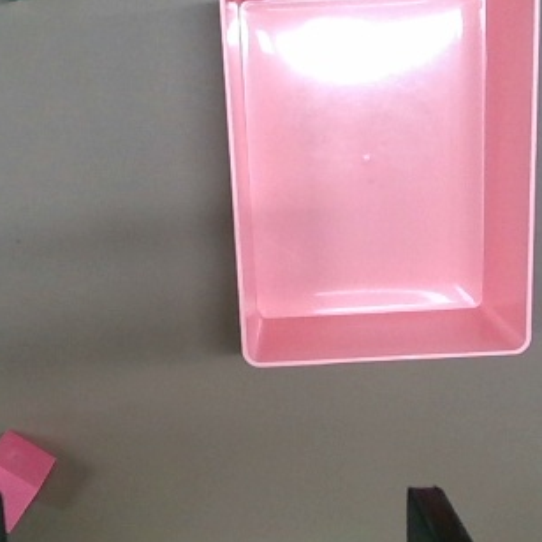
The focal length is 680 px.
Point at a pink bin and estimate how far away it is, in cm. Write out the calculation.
Position in the image: (382, 73)
Edge pixels: (233, 166), (533, 149)
Span in the image = √((533 − 233)² + (166 − 149)²) = 300 px
True span ≈ 25.4 cm
Distance from the camera = focal length × true span ÷ span in the image = 680 × 25.4 ÷ 300 = 57.6 cm
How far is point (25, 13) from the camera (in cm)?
61.5
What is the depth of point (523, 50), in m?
0.536
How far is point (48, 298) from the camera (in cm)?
67.4
